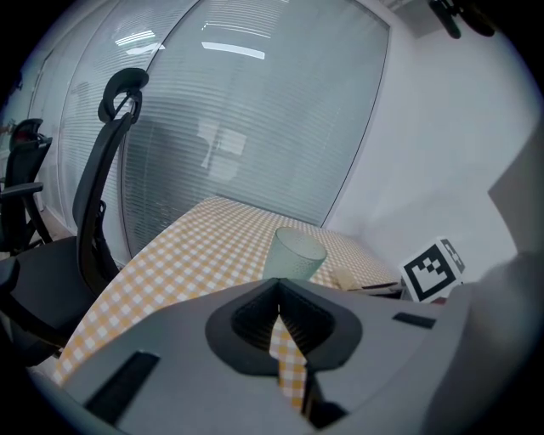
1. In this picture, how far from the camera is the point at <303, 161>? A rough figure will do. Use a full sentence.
Looking through the camera, the point at <303, 161> is about 52 centimetres away.
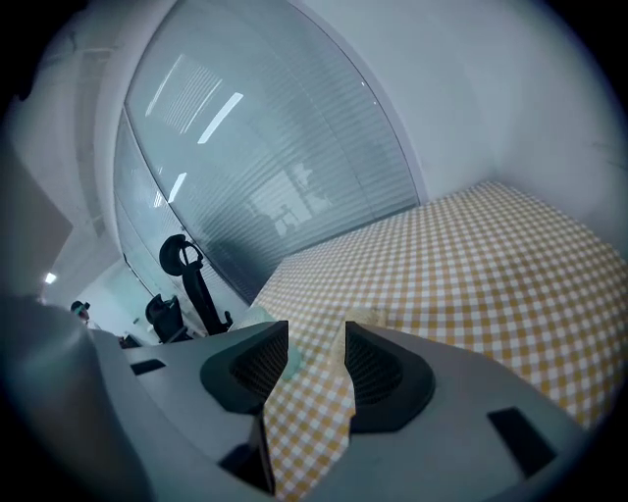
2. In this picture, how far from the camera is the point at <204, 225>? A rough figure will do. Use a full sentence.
Looking through the camera, the point at <204, 225> is about 68 centimetres away.
